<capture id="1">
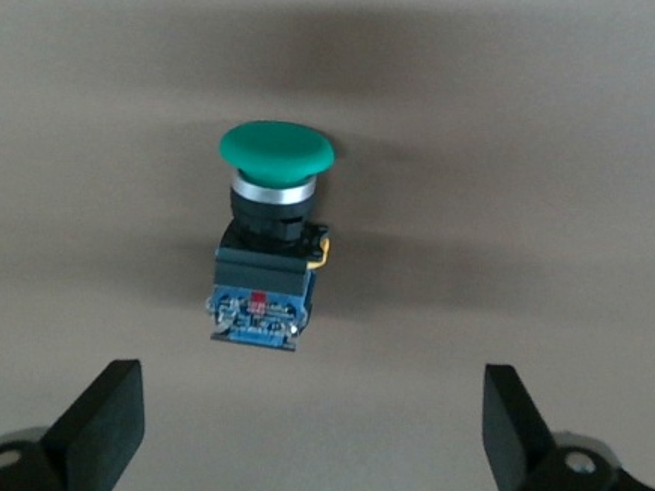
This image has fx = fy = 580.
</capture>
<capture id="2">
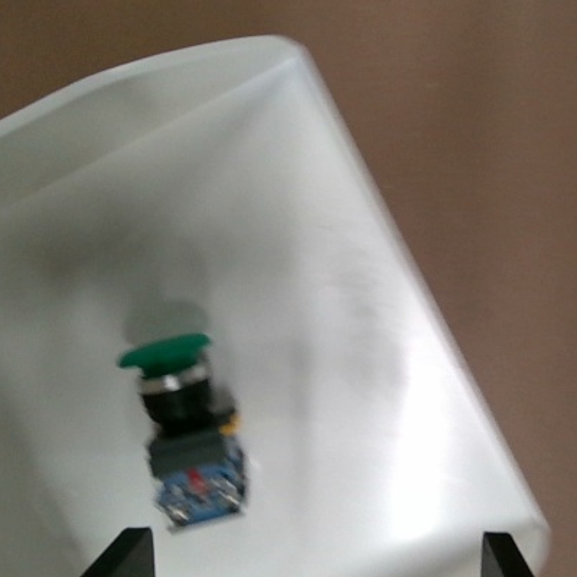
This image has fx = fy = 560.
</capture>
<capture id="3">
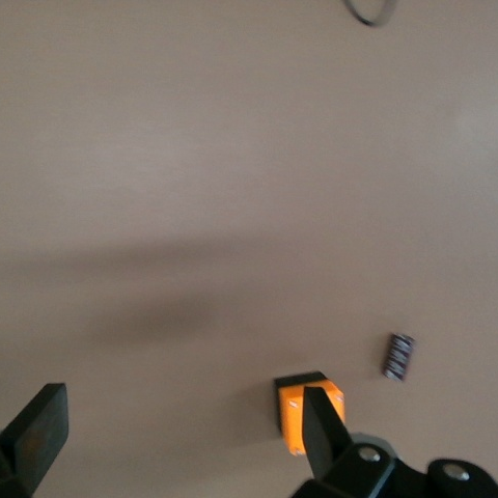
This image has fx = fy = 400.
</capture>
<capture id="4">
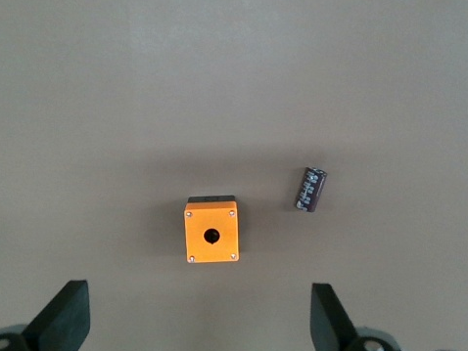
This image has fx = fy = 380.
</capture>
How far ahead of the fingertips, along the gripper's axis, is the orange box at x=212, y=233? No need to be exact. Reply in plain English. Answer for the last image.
0.37 m forward.
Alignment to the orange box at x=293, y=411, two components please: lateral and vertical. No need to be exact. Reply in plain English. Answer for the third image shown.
The move is 0.11 m to the right and 0.18 m down.
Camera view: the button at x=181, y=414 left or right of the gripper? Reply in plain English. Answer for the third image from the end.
Confirmed: left.
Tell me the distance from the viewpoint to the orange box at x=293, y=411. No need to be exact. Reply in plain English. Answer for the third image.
About 0.50 m.
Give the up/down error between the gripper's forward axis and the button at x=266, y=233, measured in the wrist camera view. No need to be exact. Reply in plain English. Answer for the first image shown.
0.03 m up.
